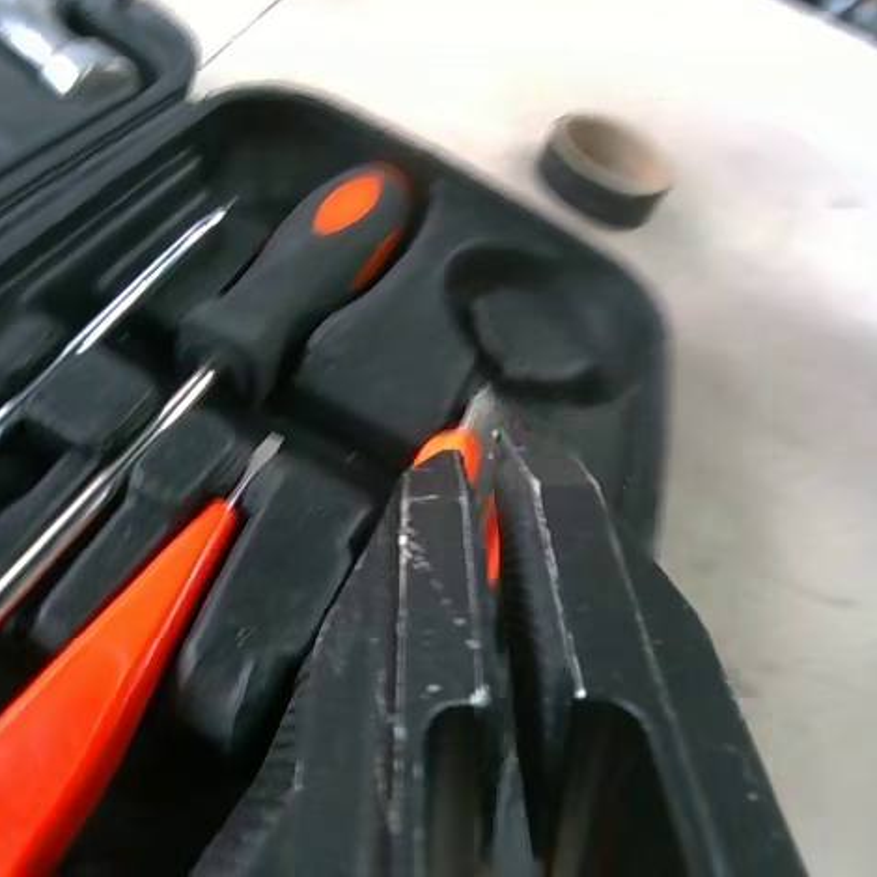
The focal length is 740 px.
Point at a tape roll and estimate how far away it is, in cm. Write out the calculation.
Pixel: (598, 163)
Edges: (550, 133), (656, 203)
Apparent span = √((656 − 550)² + (203 − 133)²) = 127 px
Real span ≈ 4.7 cm
Distance from the camera = focal length × real span ÷ apparent span = 740 × 4.7 ÷ 127 = 27.4 cm
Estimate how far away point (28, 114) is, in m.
0.17
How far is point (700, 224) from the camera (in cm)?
28.7
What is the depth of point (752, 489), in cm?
20.3
